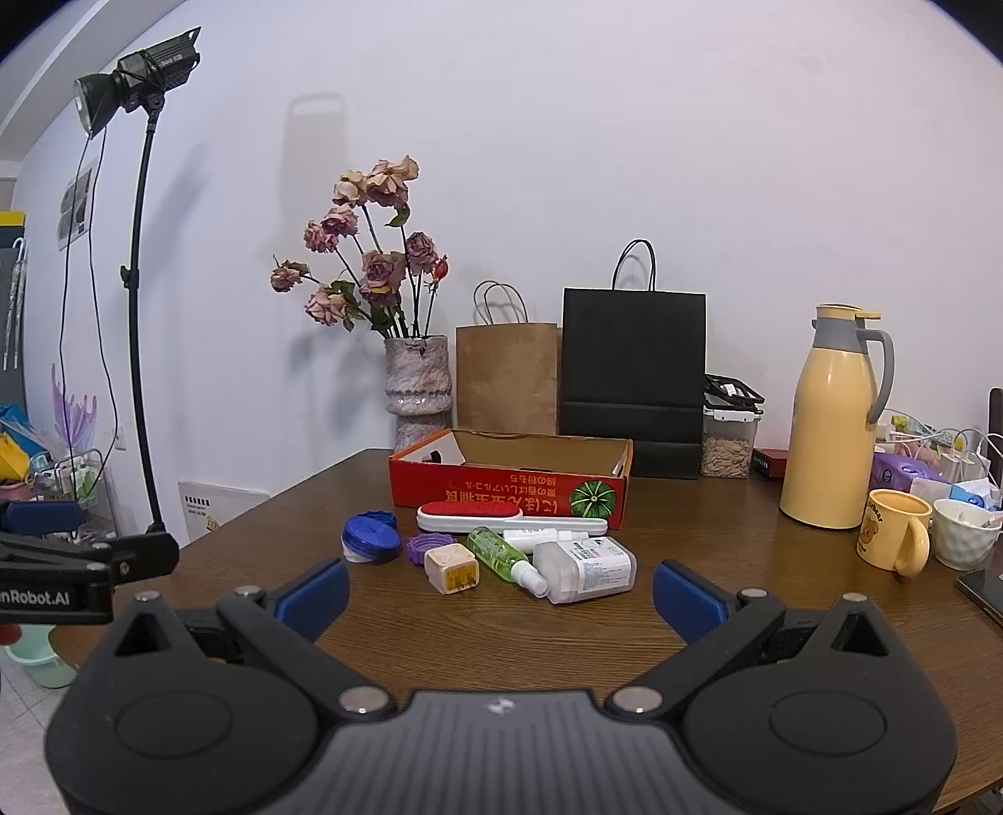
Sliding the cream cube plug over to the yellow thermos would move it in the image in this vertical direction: up.
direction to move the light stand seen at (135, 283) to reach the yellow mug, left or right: right
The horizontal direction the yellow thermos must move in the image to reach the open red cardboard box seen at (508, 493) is left.
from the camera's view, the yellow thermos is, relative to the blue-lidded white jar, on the right.
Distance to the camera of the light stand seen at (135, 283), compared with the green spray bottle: farther.
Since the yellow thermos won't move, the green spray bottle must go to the right in the image to meet it.
